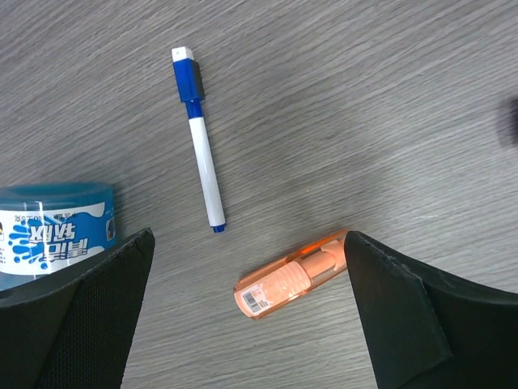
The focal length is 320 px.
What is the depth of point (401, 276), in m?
0.095
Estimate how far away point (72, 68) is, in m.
0.210
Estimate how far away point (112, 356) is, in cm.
10.3
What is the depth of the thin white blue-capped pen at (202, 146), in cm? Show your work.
True size: about 11.0 cm
Opposite edges: (182, 47), (220, 232)
Apparent size = sqrt((220 - 182)^2 + (232 - 47)^2) = 189 px
Distance = focal length * true size / apparent size = 320 * 11.0 / 189 = 18.6 cm
